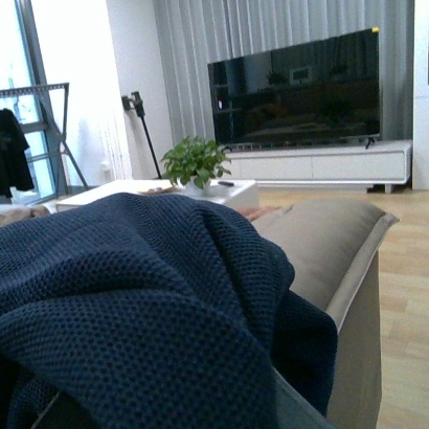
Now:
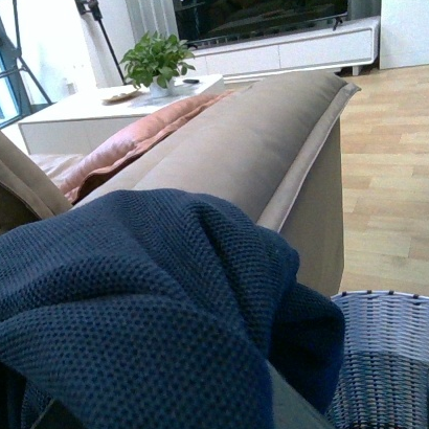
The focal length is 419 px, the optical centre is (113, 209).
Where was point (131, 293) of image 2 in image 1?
on the gripper
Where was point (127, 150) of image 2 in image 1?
hidden
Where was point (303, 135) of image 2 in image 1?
[346, 264]
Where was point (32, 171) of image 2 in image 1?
hidden
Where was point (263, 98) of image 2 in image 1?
[306, 224]
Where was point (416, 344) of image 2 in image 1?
out of view
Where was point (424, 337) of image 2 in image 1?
out of view
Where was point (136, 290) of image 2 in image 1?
on the gripper
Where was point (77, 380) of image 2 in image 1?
on the gripper
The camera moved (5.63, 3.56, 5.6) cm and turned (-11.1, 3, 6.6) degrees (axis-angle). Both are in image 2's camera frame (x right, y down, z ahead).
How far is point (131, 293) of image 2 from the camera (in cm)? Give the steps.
Same point in image 1: it moves with the camera, so can't triangulate
Estimated depth ≈ 6.5 cm
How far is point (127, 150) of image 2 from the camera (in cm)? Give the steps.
Same point in image 1: hidden, so can't triangulate
Estimated depth ≈ 94.5 cm
